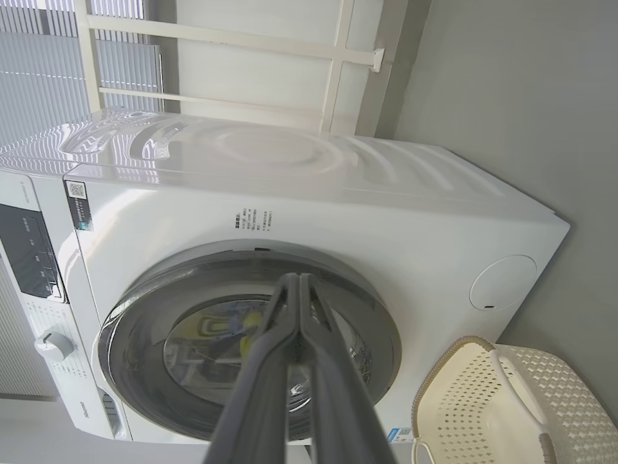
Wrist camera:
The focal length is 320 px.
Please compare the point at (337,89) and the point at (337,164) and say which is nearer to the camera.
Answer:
the point at (337,164)
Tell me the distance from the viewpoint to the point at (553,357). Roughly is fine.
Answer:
0.42 m
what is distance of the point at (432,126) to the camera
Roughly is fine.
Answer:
0.84 m
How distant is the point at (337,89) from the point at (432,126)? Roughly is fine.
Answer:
0.40 m
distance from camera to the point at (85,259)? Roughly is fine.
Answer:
0.39 m
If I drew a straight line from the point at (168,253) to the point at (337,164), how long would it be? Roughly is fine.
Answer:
0.29 m
